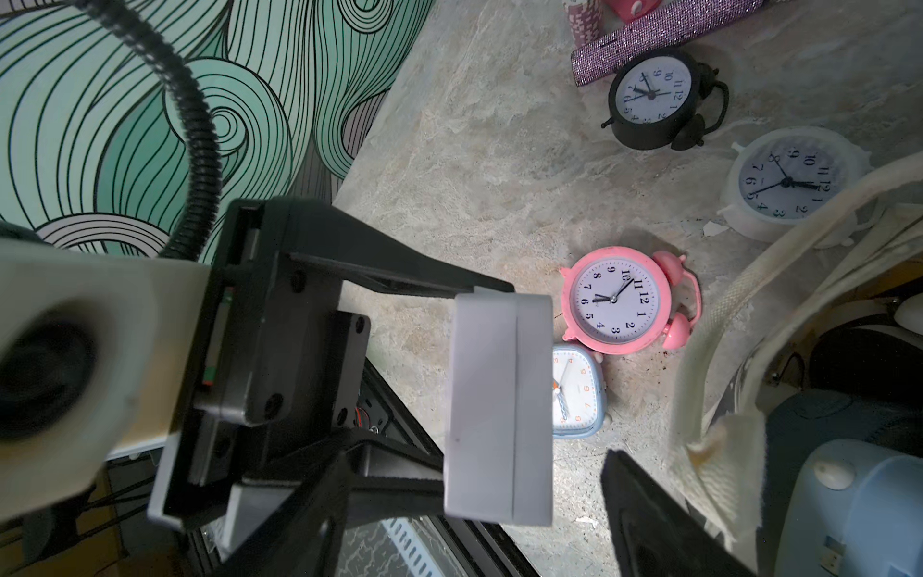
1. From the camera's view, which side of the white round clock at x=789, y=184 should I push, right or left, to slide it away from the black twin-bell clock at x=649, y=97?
left
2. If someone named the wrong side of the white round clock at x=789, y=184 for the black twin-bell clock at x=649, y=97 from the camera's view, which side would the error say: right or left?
right
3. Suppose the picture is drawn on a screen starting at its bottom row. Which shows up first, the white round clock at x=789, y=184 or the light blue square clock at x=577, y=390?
the light blue square clock
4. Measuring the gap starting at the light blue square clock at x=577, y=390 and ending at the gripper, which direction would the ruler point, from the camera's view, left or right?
left
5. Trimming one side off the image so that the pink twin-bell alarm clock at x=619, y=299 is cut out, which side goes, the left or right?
right
